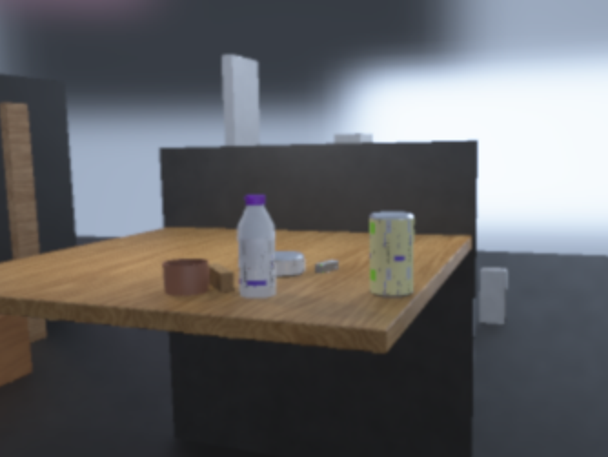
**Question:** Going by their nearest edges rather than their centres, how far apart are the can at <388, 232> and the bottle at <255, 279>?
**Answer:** approx. 14.4 centimeters

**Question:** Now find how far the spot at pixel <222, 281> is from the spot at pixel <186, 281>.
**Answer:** approx. 5.7 centimeters

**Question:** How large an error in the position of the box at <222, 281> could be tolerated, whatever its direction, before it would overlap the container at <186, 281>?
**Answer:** approx. 0.9 centimeters

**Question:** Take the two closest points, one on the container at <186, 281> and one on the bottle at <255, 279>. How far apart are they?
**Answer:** approx. 5.5 centimeters

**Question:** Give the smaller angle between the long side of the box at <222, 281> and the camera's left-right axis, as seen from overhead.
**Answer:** approx. 67 deg

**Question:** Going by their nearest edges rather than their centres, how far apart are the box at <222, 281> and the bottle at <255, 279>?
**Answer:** approx. 1.3 centimeters

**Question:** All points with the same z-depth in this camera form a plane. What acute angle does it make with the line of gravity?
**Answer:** approx. 7 deg

